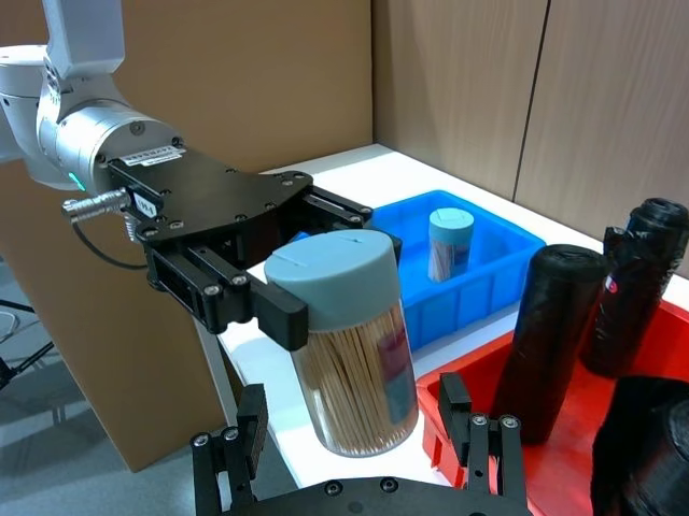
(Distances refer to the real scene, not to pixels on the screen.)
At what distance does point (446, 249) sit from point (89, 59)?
371 millimetres

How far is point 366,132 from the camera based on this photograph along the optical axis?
0.944m

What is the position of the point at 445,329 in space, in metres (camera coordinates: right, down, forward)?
(0.105, 0.073, 0.434)

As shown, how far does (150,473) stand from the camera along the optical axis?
1011 mm

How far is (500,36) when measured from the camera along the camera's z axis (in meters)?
0.613

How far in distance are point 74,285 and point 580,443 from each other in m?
0.754

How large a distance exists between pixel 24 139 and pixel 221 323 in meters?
0.228

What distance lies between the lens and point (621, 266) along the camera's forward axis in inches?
13.05

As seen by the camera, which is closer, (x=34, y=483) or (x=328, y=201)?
(x=328, y=201)

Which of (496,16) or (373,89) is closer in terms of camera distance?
(496,16)

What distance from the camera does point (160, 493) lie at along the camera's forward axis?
0.972m

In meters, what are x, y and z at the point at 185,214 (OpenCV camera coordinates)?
(-0.064, -0.018, 0.173)

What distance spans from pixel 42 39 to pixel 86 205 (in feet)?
1.753

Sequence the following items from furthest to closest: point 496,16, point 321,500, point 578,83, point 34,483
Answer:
point 34,483
point 496,16
point 578,83
point 321,500

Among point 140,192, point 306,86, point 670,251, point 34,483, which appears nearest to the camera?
point 140,192

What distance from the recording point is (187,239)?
16.3 centimetres

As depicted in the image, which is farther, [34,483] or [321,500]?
[34,483]

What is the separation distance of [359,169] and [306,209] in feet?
2.168

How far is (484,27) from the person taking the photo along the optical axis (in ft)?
2.063

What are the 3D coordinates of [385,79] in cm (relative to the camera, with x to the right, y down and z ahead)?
(8.9, -36.8, 86.3)

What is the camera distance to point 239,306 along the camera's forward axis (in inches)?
5.84

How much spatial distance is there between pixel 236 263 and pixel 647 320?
1.120ft

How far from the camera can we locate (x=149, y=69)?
2.162 feet
